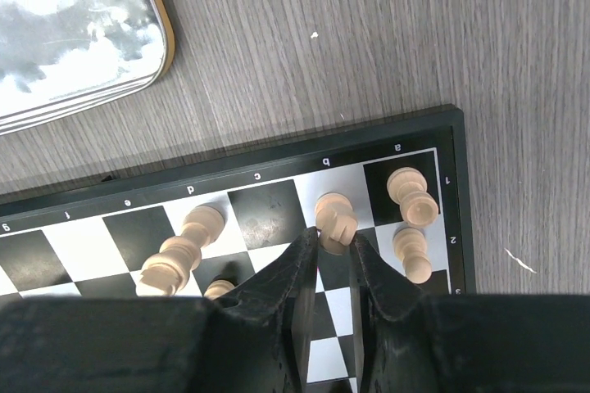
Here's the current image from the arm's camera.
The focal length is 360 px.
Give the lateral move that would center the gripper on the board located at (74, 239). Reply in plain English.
Just about 5.0 inches to the left.
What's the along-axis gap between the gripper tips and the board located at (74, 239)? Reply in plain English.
Estimated 0.4 inches.
